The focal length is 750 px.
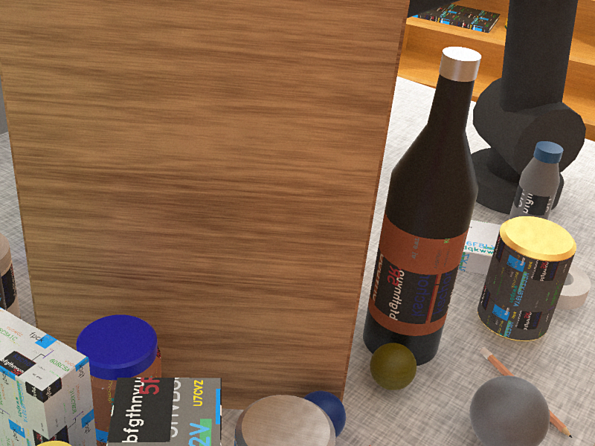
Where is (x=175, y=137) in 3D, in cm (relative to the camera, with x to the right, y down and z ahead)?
(-8.4, -5.8, 51.1)

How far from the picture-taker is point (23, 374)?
44.6 centimetres

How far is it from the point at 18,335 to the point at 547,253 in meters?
0.474

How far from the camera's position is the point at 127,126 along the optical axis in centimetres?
50.6

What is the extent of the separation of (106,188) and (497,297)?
0.411 metres

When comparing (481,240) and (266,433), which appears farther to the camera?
(481,240)

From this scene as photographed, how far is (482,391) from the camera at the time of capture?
2.063 ft

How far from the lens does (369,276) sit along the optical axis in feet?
2.741

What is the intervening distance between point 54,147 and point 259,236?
15.7cm

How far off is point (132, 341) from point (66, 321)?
0.087m

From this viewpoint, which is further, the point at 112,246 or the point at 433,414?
the point at 433,414

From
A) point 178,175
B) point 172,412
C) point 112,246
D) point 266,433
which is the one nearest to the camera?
point 172,412

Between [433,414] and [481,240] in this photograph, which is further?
[481,240]

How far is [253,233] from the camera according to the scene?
1.817 ft

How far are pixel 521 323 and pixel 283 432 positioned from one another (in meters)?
0.352

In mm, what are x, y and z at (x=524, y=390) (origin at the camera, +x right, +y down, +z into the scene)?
(187, 138, 615)

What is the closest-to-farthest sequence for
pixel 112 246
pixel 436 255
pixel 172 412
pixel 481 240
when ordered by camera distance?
pixel 172 412 → pixel 112 246 → pixel 436 255 → pixel 481 240

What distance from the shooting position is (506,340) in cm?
76.5

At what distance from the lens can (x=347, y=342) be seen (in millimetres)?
613

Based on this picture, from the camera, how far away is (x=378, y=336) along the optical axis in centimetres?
71.4

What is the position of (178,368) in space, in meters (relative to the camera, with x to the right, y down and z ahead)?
(-0.101, 0.123, 0.630)

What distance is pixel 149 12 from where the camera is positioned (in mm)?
463

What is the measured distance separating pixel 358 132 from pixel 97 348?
0.788ft
